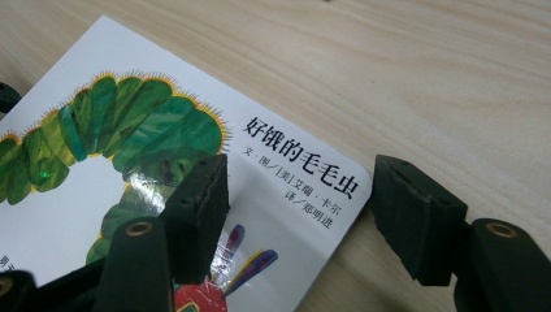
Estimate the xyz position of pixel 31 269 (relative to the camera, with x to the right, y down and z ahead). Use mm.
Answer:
(-98, 46, 113)

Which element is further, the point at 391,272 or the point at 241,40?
the point at 241,40

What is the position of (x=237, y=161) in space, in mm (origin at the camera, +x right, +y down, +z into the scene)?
(-17, 3, 127)

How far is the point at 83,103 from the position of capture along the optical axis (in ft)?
0.518

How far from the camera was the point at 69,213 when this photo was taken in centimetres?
12.9

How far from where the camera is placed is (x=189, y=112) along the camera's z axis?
0.143 meters

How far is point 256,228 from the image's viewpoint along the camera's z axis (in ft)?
0.377

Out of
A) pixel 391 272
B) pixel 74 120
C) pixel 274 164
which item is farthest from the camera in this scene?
pixel 74 120

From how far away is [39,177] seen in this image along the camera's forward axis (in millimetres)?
145

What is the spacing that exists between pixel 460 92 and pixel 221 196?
0.350 ft

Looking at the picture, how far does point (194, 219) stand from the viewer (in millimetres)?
67

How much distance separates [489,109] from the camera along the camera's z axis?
0.371 feet

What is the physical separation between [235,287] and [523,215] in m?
0.107

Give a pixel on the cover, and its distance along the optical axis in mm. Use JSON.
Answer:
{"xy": [273, 195], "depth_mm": 118}

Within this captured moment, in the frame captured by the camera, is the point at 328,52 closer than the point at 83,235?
No

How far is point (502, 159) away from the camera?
0.106 meters

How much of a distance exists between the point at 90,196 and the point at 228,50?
0.327ft

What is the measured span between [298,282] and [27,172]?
0.150 m
